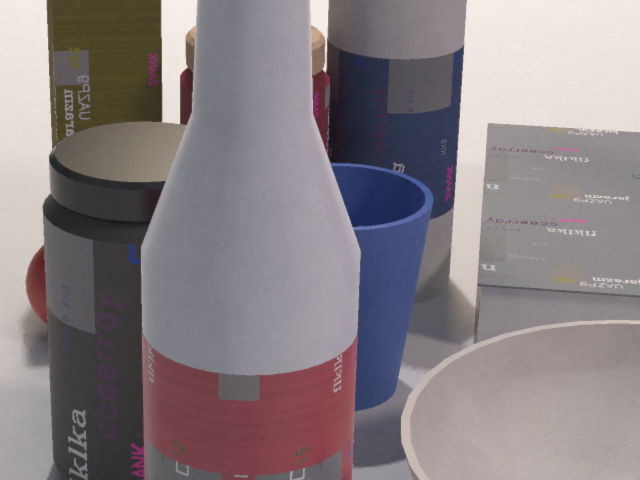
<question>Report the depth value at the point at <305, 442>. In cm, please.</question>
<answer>44.9cm</answer>
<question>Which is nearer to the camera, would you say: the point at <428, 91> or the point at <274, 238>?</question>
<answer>The point at <274, 238></answer>
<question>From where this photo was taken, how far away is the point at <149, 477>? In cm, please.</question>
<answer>46.9cm</answer>
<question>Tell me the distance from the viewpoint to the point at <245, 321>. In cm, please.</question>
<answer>43.0cm</answer>
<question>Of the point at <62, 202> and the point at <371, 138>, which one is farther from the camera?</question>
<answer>The point at <371, 138></answer>
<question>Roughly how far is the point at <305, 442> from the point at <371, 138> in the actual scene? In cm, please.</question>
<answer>28.6cm</answer>
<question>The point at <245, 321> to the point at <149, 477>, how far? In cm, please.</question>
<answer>6.7cm</answer>
